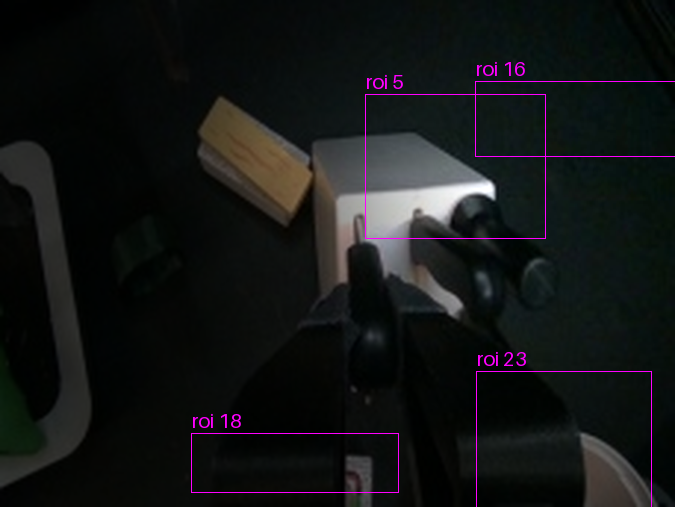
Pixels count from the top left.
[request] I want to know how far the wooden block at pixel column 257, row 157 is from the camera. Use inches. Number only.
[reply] 11.9
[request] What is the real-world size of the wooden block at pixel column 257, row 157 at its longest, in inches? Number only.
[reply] 3.0
